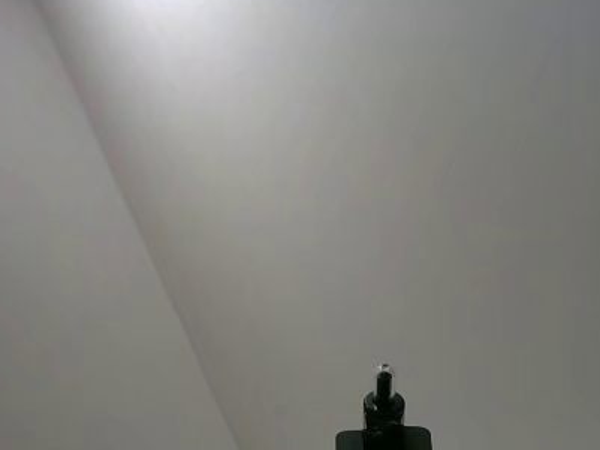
Q1. Range to point (x=202, y=198), in cm?
A1. 75.6cm from the camera.

Q2. Range to point (x=325, y=280), in cm?
A2. 66.3cm from the camera.

Q3. Range to point (x=87, y=359), in cm?
A3. 76.5cm from the camera.

